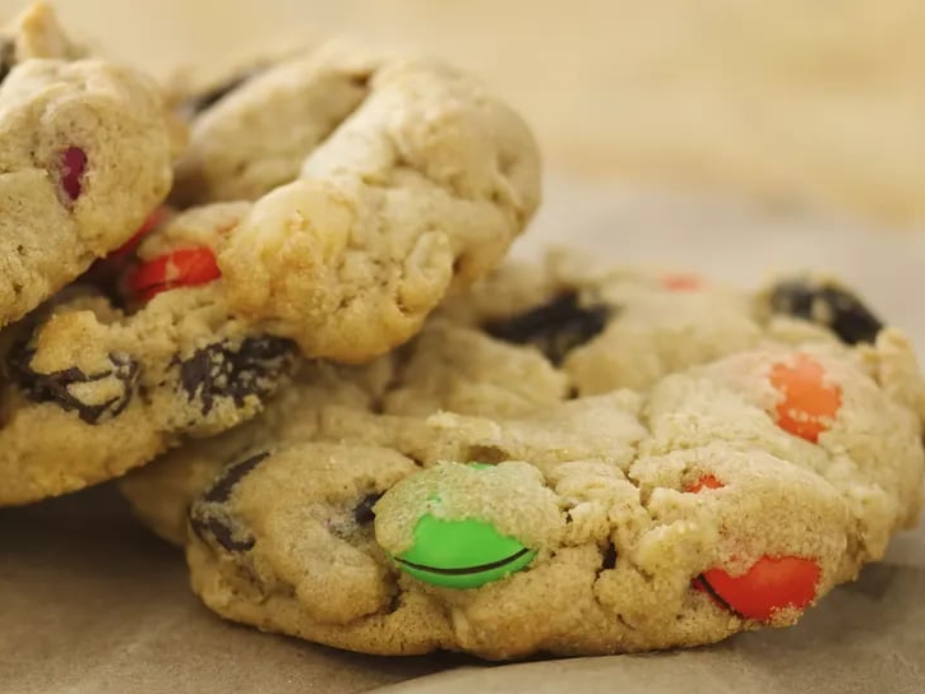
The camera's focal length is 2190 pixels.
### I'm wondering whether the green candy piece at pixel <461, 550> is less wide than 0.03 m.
Yes.

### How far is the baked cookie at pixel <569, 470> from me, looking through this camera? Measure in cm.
20.0 cm.

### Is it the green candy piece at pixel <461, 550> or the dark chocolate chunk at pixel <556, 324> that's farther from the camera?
The dark chocolate chunk.

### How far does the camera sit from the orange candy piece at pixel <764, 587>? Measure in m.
0.193 m.

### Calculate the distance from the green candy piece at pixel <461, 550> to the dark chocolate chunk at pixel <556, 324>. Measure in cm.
4.5 cm.

